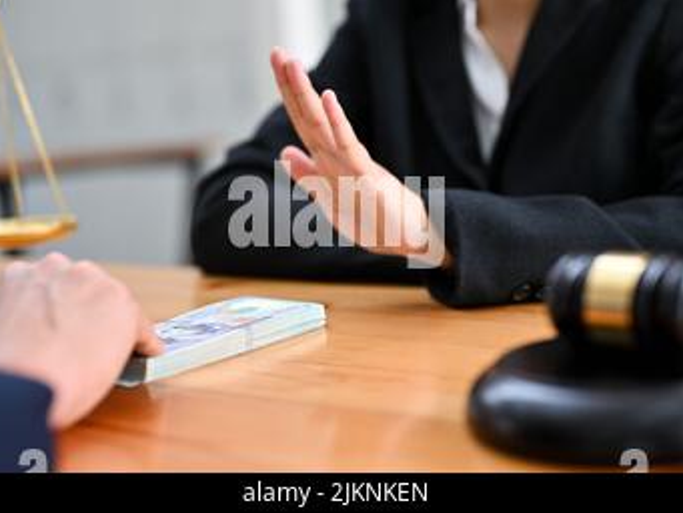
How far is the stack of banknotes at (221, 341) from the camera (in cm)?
74.0
